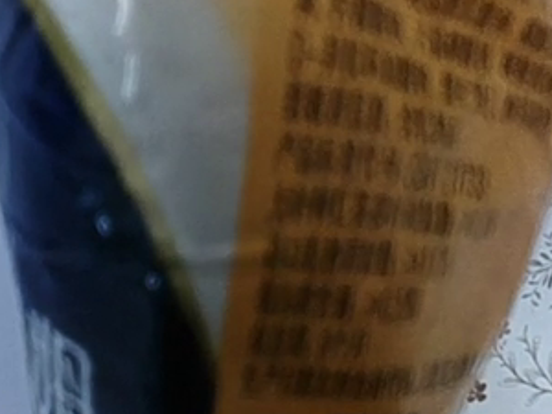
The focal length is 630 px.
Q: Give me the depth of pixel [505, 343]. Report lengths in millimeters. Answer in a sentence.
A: From the viewpoint of this photo, pixel [505, 343] is 405 mm away.
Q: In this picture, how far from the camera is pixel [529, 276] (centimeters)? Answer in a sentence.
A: The camera sees pixel [529, 276] at a depth of 41.0 cm.
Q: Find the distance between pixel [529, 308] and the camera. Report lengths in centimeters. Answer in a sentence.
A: The camera sees pixel [529, 308] at a depth of 40.0 cm.
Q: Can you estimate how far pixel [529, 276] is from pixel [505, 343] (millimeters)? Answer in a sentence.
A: Pixel [505, 343] and pixel [529, 276] sit about 48 mm from each other.
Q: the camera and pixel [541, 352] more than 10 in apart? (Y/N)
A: Y.
